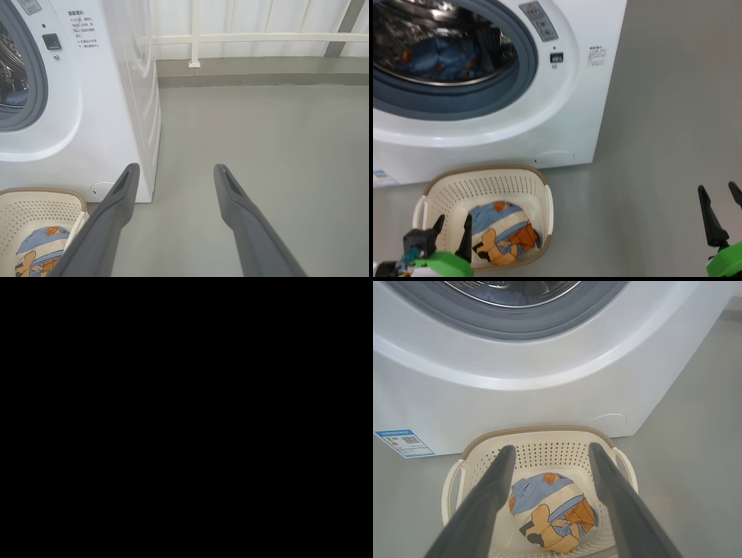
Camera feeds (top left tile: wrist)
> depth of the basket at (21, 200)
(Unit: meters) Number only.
0.474
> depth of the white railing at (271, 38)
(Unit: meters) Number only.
1.118
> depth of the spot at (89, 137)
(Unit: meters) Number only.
0.380
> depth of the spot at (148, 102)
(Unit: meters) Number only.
0.539
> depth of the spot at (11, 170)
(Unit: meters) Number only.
0.444
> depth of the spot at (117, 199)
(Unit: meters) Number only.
0.076
